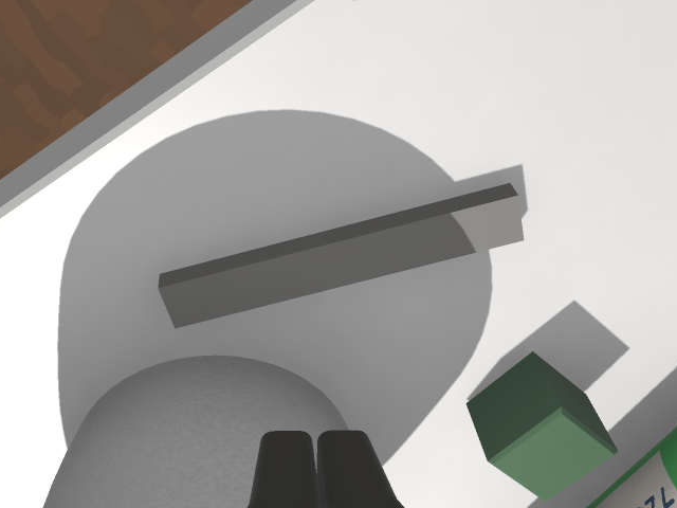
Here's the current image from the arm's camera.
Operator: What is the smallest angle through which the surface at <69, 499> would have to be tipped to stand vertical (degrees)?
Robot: approx. 4°
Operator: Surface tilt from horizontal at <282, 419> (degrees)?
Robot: approx. 84°
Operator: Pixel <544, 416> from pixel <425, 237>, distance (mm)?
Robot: approx. 63 mm
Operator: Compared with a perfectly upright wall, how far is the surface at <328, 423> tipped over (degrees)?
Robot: approx. 9°
